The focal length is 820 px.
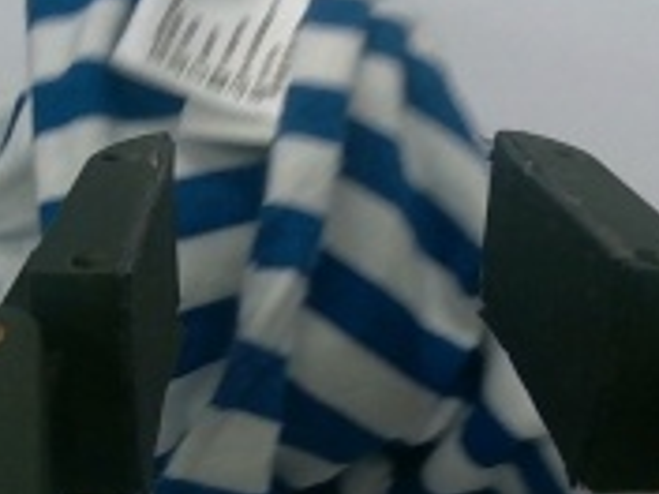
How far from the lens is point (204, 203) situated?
0.119 metres

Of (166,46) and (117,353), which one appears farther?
(166,46)

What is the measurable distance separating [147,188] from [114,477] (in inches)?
1.19

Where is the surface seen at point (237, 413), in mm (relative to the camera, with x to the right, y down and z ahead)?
(-12, 21, 105)

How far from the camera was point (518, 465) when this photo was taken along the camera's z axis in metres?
0.132

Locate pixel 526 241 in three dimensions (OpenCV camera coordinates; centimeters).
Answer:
(2.2, -0.1, 9.5)

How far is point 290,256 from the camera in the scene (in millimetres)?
102

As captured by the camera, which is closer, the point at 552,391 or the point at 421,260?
the point at 552,391

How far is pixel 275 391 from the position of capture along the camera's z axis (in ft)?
0.344

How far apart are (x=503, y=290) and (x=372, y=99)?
0.034 metres

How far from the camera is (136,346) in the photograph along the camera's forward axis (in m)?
0.076

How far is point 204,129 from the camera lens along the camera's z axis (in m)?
0.120

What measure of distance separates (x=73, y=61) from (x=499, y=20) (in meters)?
0.185

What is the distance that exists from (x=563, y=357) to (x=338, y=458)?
0.191 ft

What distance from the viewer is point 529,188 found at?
9.3 centimetres

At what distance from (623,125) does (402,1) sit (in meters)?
0.093

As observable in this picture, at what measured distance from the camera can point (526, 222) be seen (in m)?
0.095

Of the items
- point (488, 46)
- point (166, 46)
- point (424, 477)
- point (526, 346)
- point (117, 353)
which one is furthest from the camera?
point (488, 46)

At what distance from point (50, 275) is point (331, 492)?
0.297 ft

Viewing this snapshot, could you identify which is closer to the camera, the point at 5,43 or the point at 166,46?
the point at 166,46

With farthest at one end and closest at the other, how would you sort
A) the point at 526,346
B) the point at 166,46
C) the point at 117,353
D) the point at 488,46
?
1. the point at 488,46
2. the point at 166,46
3. the point at 526,346
4. the point at 117,353

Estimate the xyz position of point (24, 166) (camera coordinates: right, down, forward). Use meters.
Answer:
(-0.059, -0.015, 0.152)

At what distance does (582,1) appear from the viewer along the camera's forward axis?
0.282m
